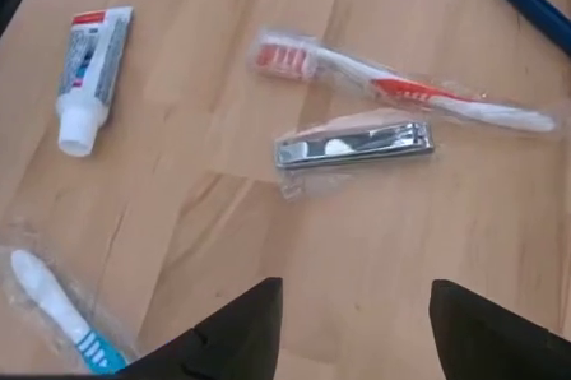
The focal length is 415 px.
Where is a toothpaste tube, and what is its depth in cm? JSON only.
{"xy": [93, 74], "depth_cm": 22.0}
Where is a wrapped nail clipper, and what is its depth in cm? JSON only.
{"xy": [354, 143], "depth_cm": 20.4}
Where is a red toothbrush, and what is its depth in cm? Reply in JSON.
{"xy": [405, 86], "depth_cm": 21.7}
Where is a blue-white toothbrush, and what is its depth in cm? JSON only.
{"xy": [55, 309], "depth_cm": 18.6}
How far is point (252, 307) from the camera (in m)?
0.086
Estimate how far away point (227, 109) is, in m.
0.225
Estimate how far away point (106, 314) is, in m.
0.193
